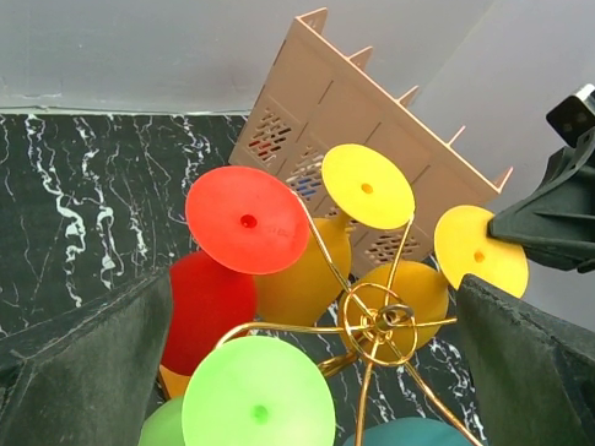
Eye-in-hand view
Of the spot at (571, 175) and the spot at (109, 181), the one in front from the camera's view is the spot at (571, 175).
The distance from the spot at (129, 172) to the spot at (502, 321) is 65.3 centimeters.
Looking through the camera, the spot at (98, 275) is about 58.5 centimeters away.
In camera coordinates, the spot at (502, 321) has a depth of 10.8 centimeters.
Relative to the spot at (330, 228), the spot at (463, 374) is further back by 34.8 centimeters.
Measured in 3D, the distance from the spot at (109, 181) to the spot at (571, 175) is 56.1 centimeters.
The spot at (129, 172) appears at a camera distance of 68.9 centimeters.
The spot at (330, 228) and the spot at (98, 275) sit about 34.1 centimeters from each other.
